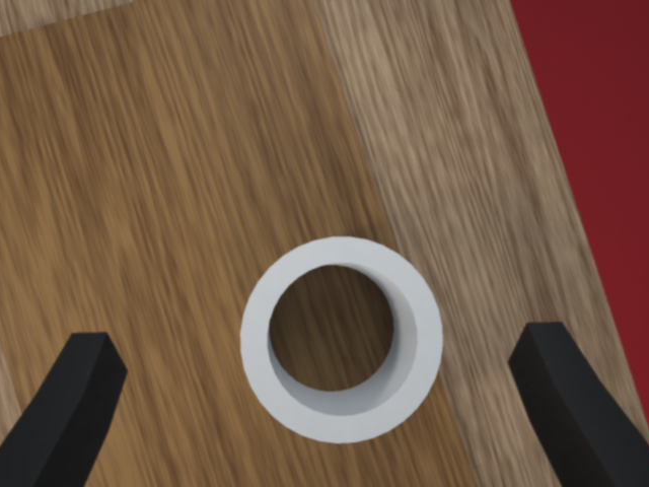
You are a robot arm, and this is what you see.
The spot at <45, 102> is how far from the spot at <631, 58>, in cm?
146.9 cm
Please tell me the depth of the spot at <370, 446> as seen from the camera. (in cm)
27.6 cm
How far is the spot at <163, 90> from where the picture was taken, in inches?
10.9 in
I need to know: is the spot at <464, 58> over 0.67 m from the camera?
No
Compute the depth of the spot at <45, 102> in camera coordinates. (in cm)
27.0 cm
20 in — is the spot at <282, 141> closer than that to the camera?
Yes
